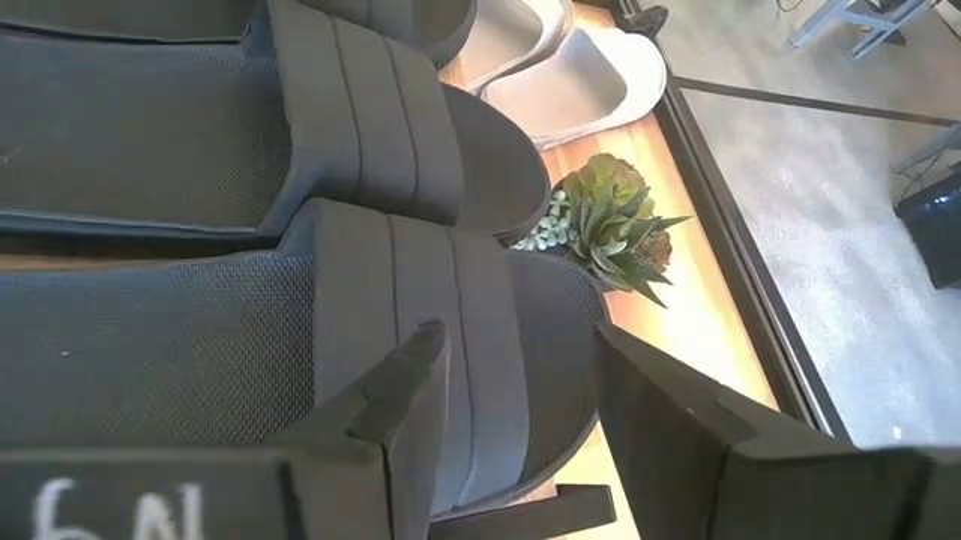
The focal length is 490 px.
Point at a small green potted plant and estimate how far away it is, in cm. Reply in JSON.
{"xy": [602, 230], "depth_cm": 33.7}
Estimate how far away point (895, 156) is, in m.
2.773
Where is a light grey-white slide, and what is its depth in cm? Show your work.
Location: (592, 89)
Edges: (557, 53), (604, 128)
Apparent size = sqrt((604 - 557)**2 + (128 - 53)**2) = 89 px
Actual size ~ 9.7 cm
Depth = focal length * actual size / apparent size = 490 * 9.7 / 89 = 53.4 cm
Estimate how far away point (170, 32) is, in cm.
19.0
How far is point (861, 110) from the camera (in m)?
2.905
